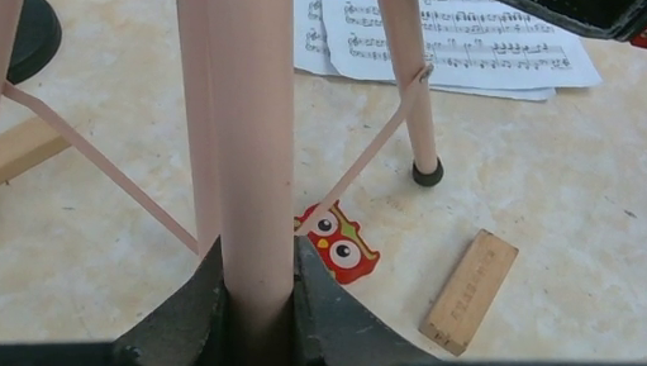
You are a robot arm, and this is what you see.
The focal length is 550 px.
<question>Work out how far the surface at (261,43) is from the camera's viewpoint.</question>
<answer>7.8 cm</answer>
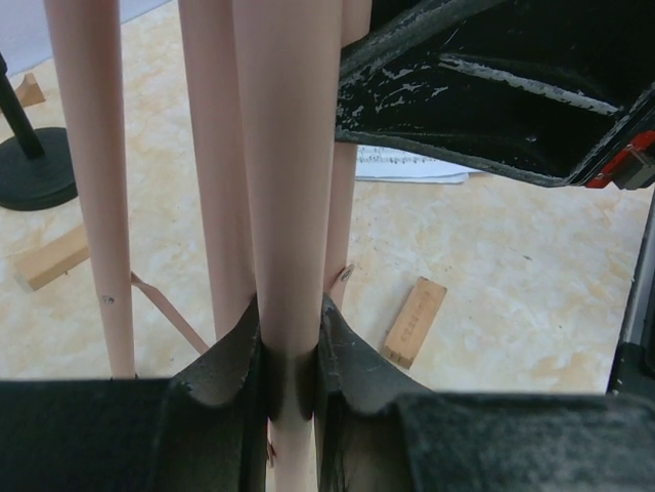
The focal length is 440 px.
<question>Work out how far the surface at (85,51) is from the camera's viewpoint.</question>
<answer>9.1 cm</answer>
